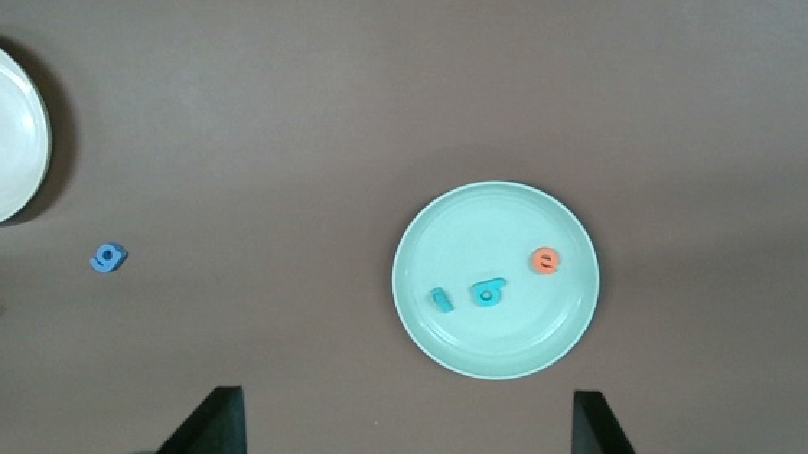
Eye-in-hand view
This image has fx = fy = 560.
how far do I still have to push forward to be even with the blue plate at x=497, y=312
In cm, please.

38.8 cm or so.

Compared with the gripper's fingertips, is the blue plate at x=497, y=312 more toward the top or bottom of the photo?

The blue plate at x=497, y=312 is nearer the top of the photo than the gripper's fingertips.

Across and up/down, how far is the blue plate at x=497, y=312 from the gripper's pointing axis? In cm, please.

Move the gripper 6.1 cm right and 9.9 cm down.

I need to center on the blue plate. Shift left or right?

My answer: right.

